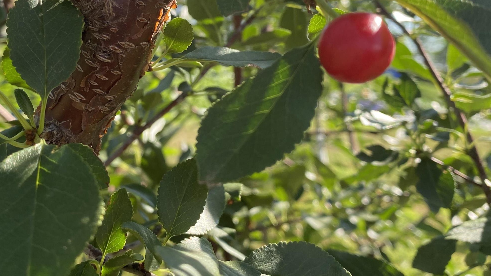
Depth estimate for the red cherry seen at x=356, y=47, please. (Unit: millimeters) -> It's roughly 162 millimeters from the lens.
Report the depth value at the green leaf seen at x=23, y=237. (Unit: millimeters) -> Approximately 155 millimeters.
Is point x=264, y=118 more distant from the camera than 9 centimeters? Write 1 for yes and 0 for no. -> 1
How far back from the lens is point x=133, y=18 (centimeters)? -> Estimated at 22 centimeters.
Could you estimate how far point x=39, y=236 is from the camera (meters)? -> The camera is 0.16 meters from point x=39, y=236.
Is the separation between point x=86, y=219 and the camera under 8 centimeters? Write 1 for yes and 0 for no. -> 0
